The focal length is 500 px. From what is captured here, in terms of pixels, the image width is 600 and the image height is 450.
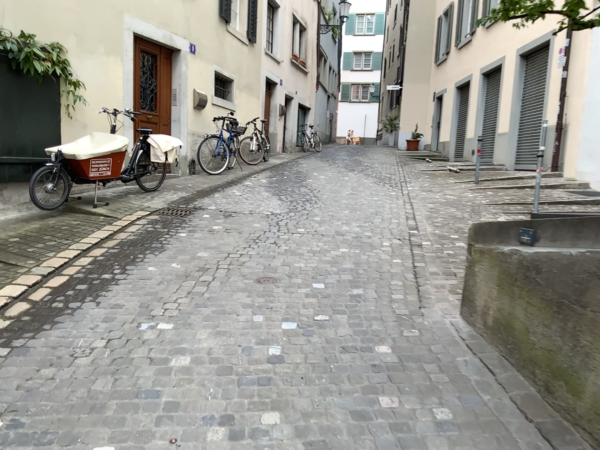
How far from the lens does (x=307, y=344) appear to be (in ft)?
9.42

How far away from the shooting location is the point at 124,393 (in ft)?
7.83

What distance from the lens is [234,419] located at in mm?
2217

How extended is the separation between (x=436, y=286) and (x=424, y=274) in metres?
0.27

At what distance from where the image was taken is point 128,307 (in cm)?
336

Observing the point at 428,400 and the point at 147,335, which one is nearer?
the point at 428,400

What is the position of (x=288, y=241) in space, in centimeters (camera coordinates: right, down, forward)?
(-7, 16, 494)

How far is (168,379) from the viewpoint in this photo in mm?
2512

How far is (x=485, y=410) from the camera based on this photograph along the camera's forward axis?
229 cm

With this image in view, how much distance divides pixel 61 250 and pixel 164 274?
1128 mm

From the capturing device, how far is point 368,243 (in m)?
4.92

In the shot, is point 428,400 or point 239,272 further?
point 239,272

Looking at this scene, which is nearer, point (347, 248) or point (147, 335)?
point (147, 335)

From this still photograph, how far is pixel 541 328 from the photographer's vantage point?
2422mm

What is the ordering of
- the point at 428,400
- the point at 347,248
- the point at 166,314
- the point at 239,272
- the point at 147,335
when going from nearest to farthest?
the point at 428,400, the point at 147,335, the point at 166,314, the point at 239,272, the point at 347,248

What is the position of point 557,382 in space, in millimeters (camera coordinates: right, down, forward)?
(1197, 715, 2277)

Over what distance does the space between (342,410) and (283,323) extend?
0.92 meters

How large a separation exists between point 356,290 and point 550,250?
1.54 meters

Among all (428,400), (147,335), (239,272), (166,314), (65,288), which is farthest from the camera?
(239,272)

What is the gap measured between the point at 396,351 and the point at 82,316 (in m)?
1.98

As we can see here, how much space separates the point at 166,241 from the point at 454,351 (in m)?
3.01

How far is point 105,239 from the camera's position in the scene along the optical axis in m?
4.78

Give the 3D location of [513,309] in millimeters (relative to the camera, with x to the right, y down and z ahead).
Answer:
(1160, 447, 2656)
